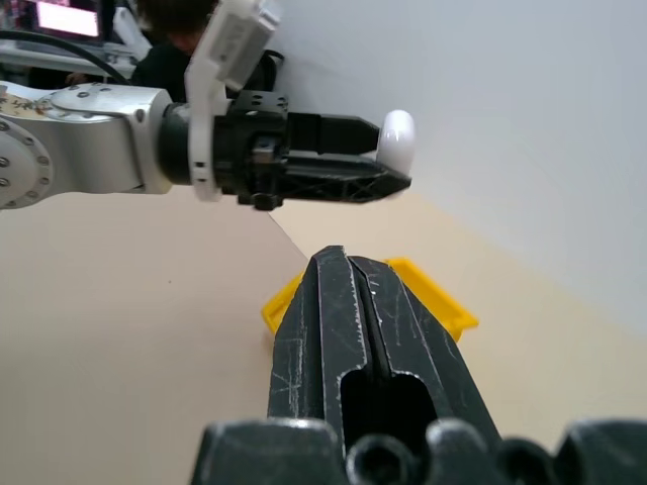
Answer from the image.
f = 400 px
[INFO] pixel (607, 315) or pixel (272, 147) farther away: pixel (607, 315)
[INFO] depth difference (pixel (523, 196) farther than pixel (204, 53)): 18.8 inches
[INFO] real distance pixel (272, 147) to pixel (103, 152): 3.7 inches
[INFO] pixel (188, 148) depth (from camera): 8.9 inches
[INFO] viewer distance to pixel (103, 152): 8.6 inches
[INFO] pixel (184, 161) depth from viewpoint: 9.1 inches
